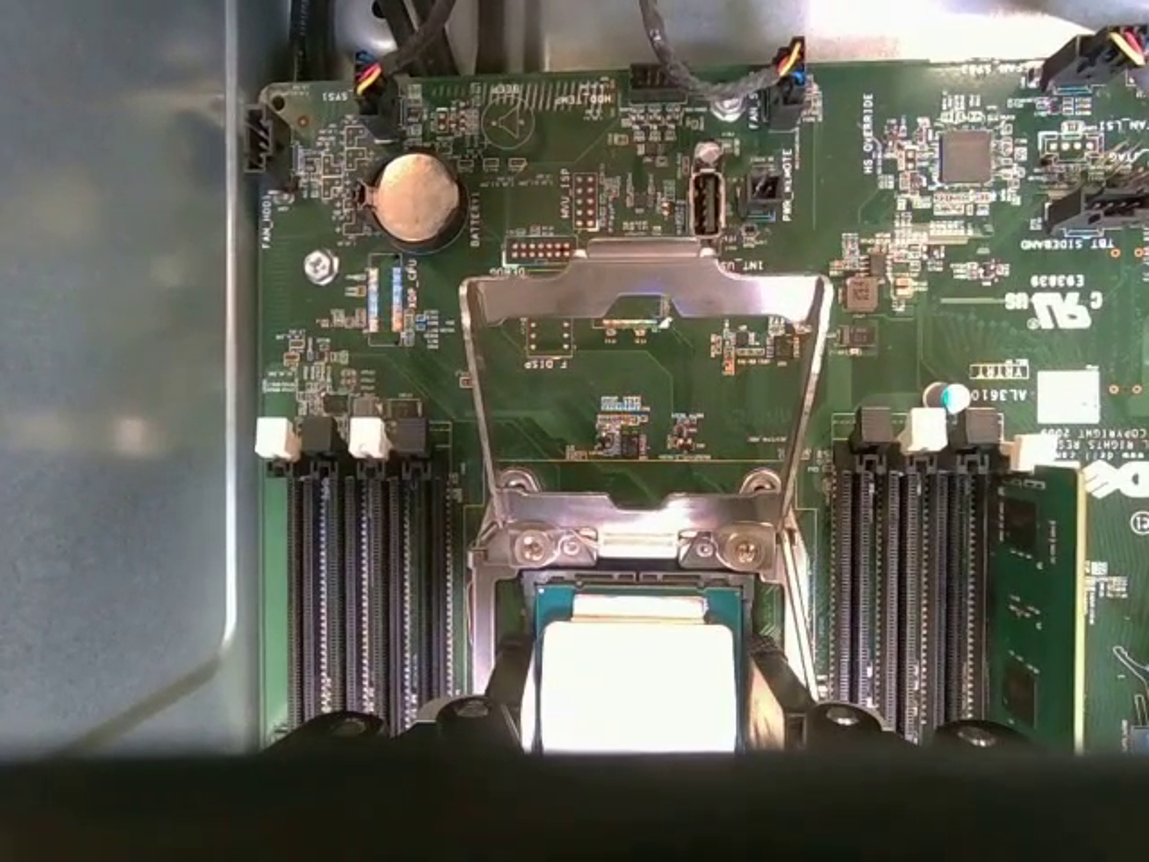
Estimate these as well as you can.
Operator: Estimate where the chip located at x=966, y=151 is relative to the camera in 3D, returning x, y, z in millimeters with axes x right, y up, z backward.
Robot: (86, 64, -155)
